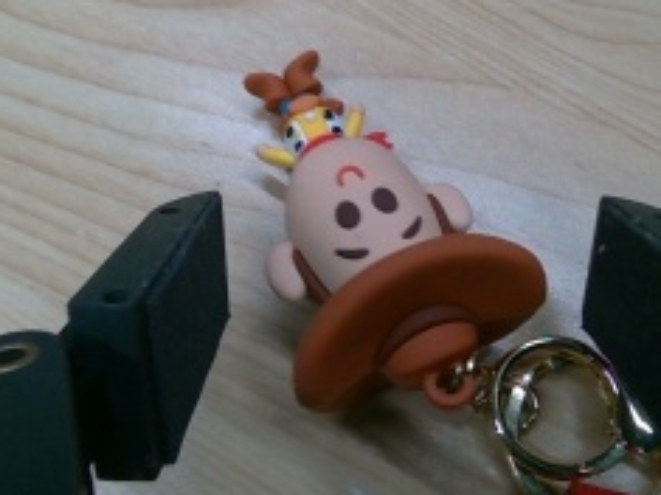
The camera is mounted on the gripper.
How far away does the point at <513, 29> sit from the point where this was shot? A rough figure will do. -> 0.14m, roughly.
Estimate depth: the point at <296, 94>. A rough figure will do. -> Around 0.12m.
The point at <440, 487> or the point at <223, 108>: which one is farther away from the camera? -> I'd go with the point at <223, 108>.
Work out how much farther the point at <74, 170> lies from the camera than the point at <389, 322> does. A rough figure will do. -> Around 0.04m deeper.
